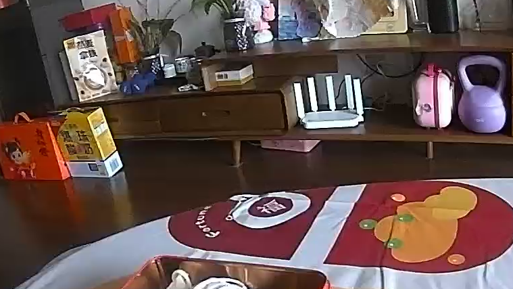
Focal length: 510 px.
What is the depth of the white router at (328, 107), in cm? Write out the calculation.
Real size ≈ 21.0 cm
Edge pixels: (327, 75), (329, 128)
Size in pixels = √((329 - 327)² + (128 - 75)²) = 53 px
Depth = focal length × real size / size in pixels = 510 × 21.0 / 53 = 202.1 cm
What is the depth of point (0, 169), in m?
2.705
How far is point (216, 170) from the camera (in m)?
2.115
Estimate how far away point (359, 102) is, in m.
1.851
